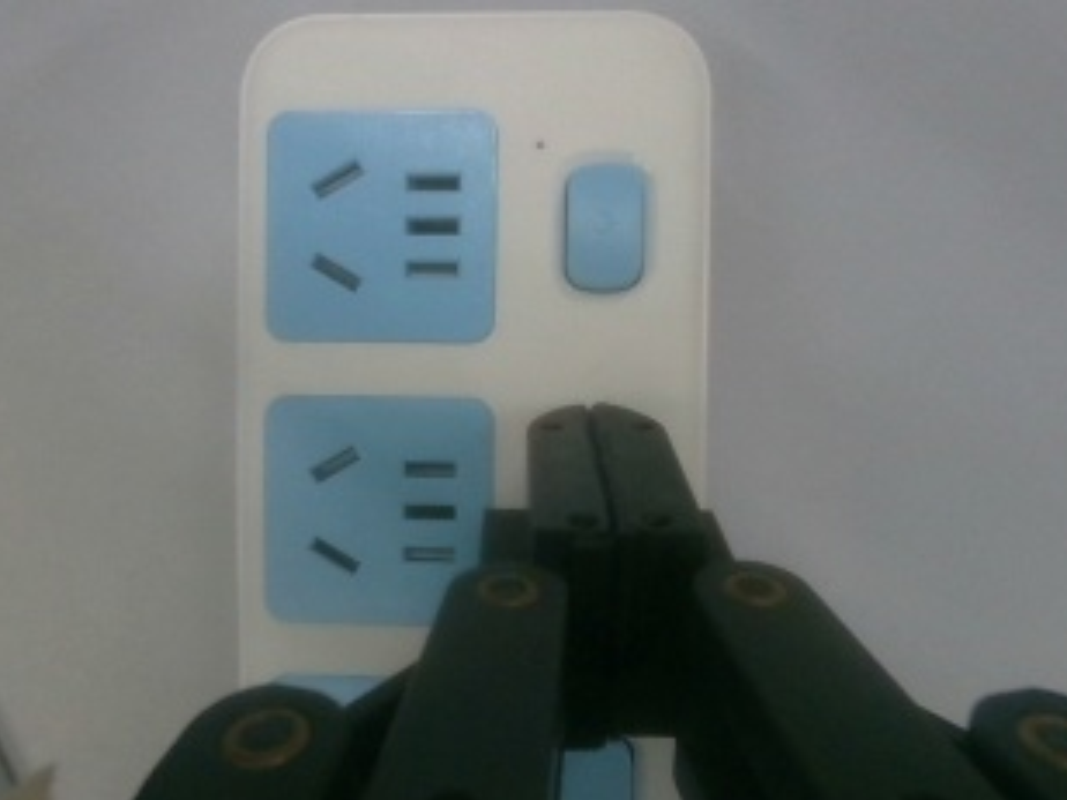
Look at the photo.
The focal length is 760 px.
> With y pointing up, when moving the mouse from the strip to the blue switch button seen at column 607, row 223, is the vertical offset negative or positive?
negative
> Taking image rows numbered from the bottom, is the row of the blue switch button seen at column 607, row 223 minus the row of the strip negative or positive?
negative
